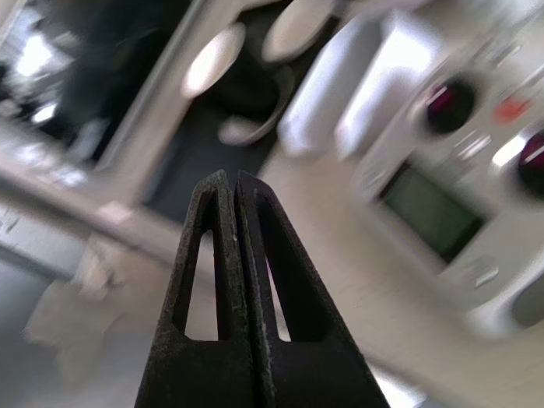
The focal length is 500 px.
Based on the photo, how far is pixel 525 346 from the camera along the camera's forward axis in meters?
0.344

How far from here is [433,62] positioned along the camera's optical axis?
1.655 ft

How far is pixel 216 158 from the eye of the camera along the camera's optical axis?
699mm

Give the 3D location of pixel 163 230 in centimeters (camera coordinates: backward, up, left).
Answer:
(-70.4, -3.7, 15.7)

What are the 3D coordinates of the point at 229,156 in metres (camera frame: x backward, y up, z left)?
(-0.681, 0.064, 0.060)

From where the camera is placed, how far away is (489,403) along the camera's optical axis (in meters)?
0.341

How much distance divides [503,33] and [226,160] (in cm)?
35.5

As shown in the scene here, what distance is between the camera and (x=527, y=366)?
0.337 m

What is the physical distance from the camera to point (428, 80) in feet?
1.419

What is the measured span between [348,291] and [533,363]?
0.149m

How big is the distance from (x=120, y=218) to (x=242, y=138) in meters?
0.259

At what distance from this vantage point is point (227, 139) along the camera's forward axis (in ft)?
2.267

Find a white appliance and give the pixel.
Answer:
[514, 171]

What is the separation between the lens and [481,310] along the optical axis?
0.329 meters
